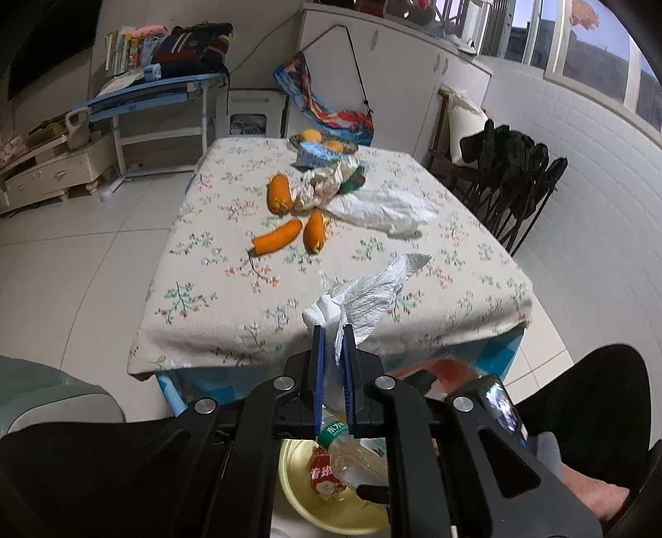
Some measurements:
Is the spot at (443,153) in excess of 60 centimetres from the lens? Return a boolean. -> True
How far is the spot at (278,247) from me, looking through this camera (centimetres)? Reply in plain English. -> In this image, the depth of the spot at (278,247) is roughly 25.8 centimetres.
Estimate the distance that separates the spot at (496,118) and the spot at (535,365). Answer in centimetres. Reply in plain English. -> Straight-line distance, the spot at (496,118) to the spot at (535,365): 135.6 centimetres.
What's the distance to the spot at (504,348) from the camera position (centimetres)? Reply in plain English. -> The spot at (504,348) has a depth from the camera of 32.6 centimetres.
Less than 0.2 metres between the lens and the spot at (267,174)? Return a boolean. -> False
